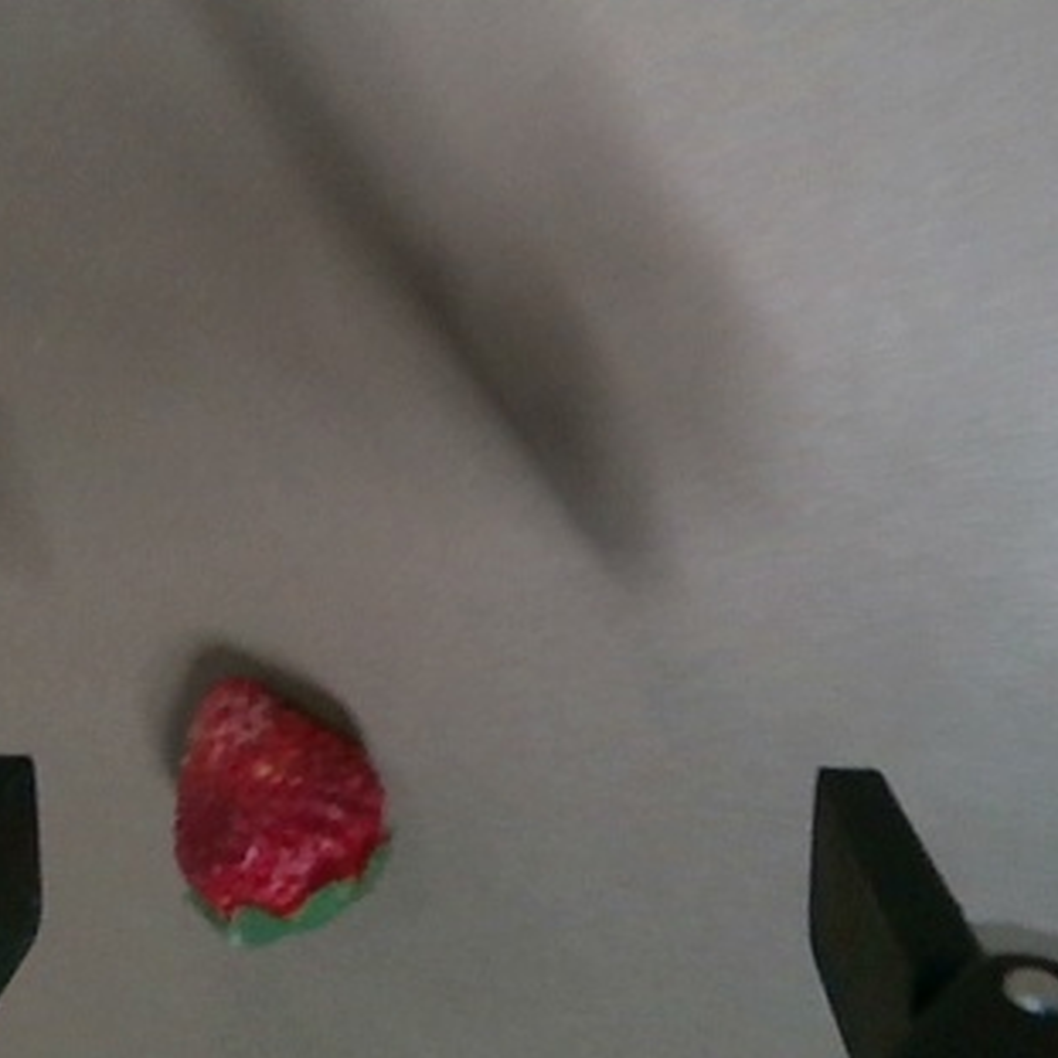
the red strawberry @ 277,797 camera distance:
7.6 in
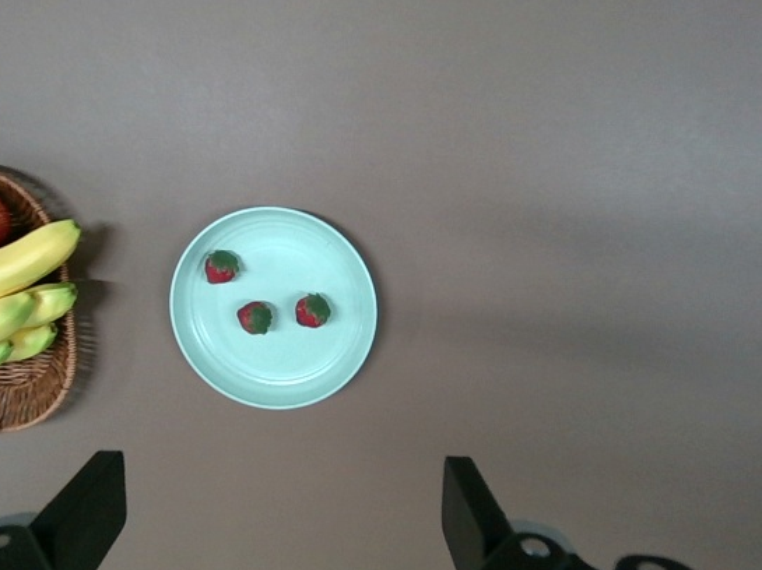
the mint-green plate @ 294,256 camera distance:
20.4 in
